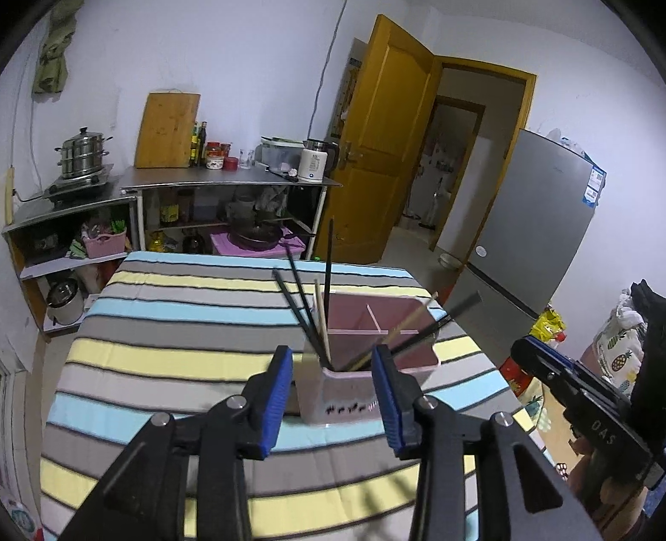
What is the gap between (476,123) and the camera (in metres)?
2.381

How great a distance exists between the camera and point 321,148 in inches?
52.09

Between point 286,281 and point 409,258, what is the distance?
2389mm

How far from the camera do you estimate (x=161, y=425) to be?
5.8cm

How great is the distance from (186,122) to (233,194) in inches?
22.25

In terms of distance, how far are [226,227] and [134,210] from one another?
658 millimetres

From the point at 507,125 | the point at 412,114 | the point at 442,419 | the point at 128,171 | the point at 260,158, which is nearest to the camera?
the point at 442,419

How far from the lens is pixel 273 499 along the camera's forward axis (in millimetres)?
185

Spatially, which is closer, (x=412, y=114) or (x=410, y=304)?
(x=410, y=304)

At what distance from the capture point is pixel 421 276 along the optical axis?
2436 mm

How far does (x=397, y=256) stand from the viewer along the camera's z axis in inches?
106.57

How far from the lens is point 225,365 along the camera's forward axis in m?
0.319

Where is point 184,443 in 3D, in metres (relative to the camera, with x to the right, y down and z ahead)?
(-0.045, 0.051, 0.057)

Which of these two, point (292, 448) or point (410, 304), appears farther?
point (410, 304)

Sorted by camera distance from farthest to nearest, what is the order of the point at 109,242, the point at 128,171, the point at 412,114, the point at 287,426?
1. the point at 412,114
2. the point at 128,171
3. the point at 109,242
4. the point at 287,426

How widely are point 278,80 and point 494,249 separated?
5.195ft

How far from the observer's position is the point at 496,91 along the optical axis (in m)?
2.018

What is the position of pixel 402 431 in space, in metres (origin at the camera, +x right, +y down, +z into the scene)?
(0.021, 0.047, 0.064)

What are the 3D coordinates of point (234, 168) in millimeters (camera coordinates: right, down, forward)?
(-559, -589, 1349)

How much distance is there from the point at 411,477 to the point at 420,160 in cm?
386.2

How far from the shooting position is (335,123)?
1.738 meters

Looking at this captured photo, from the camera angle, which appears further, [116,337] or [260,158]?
[260,158]

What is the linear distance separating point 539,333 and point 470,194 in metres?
2.075
